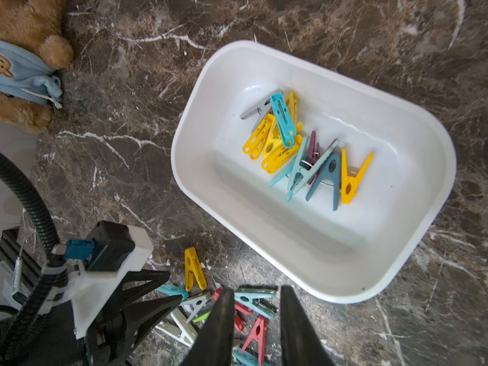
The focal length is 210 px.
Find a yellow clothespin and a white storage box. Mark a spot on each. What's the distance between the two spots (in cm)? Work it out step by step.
Yellow clothespin: pixel (192, 271), depth ≈ 29.0 cm
White storage box: pixel (343, 252), depth ≈ 22.4 cm
Offset in the image plane ≈ 19.0 cm
Depth offset = 29.0 − 22.4 = 6.6 cm
Distance = √(offset in the image plane² + depth offset²) = √(19.0² + 6.6²) = 20.1 cm
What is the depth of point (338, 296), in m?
0.17
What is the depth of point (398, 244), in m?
0.17
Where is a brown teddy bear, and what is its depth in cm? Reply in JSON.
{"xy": [19, 26], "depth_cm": 37.9}
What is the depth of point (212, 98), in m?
0.25
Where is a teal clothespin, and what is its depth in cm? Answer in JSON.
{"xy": [247, 296], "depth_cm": 25.7}
